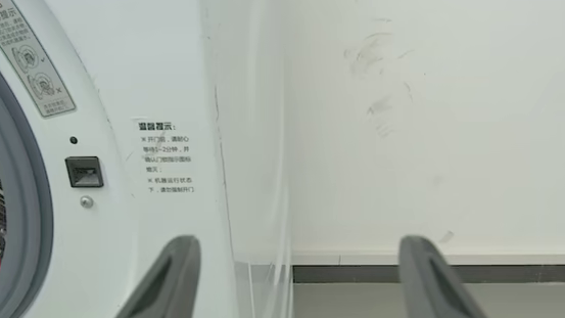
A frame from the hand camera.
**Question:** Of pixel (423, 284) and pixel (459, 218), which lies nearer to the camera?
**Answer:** pixel (423, 284)

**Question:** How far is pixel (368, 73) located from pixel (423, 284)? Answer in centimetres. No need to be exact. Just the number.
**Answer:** 83

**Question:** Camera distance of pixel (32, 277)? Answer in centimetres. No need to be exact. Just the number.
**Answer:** 39

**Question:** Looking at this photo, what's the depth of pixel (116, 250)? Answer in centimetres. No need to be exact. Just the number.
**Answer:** 37

